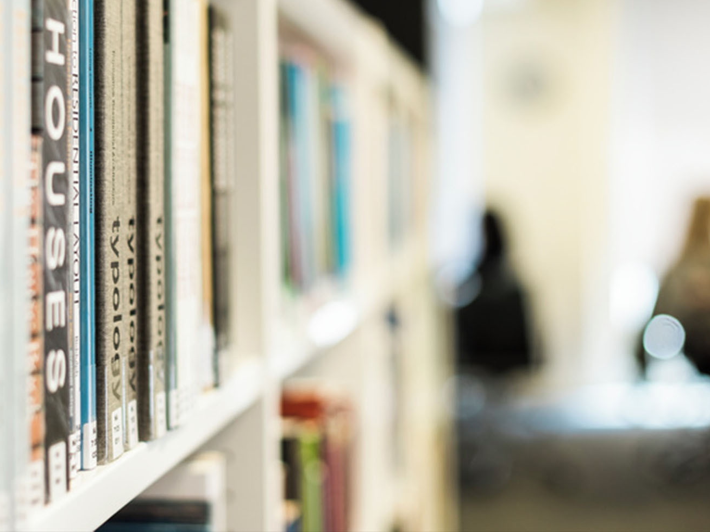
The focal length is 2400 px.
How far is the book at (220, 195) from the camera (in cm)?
136.1
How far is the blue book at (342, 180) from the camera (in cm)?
219.1
